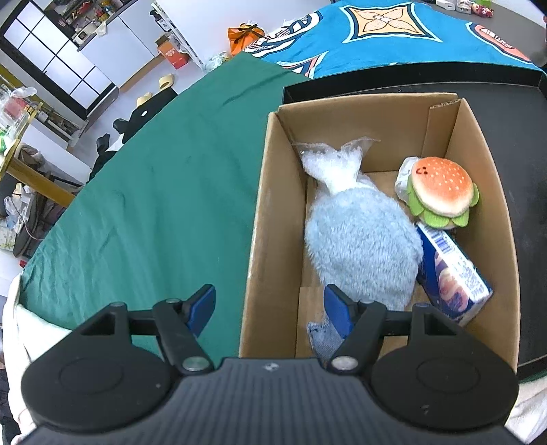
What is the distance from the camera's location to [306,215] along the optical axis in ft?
0.763

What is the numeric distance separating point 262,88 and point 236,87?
59 mm

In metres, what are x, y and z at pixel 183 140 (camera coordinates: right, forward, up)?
(-0.148, 0.400, 0.150)

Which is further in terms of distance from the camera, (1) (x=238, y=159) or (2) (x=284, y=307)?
(1) (x=238, y=159)

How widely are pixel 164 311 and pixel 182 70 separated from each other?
6.488 ft

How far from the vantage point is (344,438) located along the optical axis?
3.5cm

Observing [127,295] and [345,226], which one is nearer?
[345,226]

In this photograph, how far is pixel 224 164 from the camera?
332 mm

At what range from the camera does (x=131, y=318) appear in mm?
83

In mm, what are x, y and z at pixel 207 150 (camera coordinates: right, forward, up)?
(-93, 359, 116)

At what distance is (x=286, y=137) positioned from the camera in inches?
7.72

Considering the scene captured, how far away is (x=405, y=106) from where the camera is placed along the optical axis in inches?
5.89

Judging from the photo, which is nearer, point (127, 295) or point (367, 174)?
point (367, 174)

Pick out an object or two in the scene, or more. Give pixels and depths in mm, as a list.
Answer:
- box (482,145): 110 mm
- carton (455,274): 118 mm
- green cloth (154,205): 365 mm
- blue plush (359,240): 139 mm
- burger toy (439,192): 130 mm

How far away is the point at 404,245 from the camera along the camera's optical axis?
0.130 metres

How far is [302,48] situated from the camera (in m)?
0.374

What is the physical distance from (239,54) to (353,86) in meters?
0.311

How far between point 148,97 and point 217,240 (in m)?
1.769
